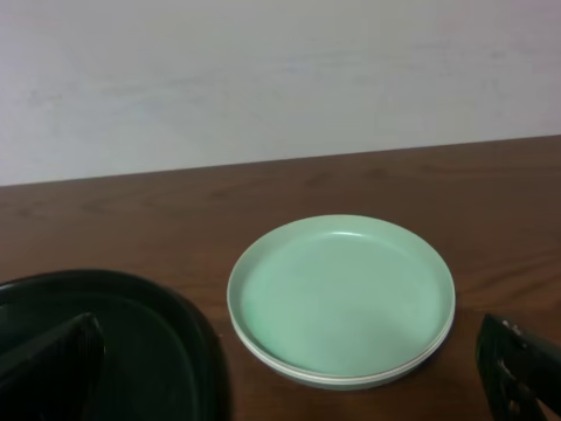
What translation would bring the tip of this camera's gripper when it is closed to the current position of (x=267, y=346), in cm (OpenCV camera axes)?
(-1.1, 7.0, 19.5)

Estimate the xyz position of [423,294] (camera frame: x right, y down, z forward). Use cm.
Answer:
(12.0, 7.0, 31.5)

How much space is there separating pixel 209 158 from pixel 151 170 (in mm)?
105

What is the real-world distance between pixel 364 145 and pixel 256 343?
0.40 metres

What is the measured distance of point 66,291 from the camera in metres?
0.38

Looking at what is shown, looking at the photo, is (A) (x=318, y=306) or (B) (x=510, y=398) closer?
(B) (x=510, y=398)

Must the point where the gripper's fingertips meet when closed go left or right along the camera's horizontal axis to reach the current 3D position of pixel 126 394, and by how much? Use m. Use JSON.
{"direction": "left", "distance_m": 0.113}

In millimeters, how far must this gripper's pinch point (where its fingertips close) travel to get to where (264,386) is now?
200

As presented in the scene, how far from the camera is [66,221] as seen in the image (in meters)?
0.53

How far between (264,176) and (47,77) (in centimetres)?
36.4

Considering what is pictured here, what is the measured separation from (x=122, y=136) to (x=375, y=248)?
45.6 centimetres

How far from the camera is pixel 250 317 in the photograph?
1.025ft

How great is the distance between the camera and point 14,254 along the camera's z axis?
1.544 ft

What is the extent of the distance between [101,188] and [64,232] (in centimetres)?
12.3

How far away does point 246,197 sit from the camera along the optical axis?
1.715 ft

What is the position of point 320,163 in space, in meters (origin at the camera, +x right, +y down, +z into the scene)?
(0.063, -0.073, 0.587)

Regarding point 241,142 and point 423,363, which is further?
point 241,142

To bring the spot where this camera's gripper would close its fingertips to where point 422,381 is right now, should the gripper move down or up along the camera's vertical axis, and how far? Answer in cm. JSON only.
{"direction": "down", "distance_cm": 8.4}

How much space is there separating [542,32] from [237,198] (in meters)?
0.47

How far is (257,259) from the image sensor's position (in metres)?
0.36

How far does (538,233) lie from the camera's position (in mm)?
381

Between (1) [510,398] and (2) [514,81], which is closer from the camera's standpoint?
(1) [510,398]

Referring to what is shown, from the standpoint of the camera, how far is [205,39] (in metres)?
0.53

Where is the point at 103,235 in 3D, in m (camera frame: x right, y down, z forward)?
(-0.225, 0.032, 0.483)

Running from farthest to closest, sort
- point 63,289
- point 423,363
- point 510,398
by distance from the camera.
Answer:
point 63,289 > point 423,363 > point 510,398

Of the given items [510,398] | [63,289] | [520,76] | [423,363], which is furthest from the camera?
[520,76]

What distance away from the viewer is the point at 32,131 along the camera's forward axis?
62.0 centimetres
